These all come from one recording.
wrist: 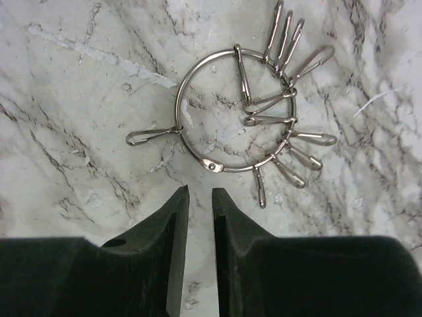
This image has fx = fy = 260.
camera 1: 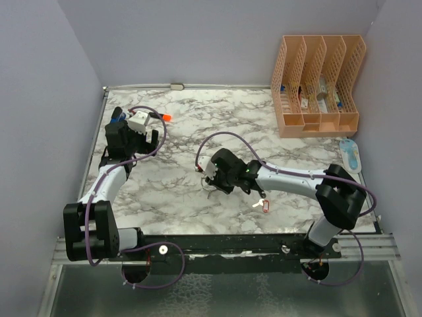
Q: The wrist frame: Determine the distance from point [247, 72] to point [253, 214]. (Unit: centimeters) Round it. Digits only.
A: 10
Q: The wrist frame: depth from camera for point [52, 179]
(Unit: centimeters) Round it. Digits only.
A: 18
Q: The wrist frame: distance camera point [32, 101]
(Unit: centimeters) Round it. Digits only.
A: 17
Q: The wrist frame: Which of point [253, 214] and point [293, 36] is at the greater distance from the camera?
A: point [253, 214]
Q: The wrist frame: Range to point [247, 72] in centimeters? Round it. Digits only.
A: 17
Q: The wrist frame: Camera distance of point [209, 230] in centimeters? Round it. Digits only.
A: 20
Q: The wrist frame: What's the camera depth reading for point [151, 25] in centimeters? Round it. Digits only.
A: 16
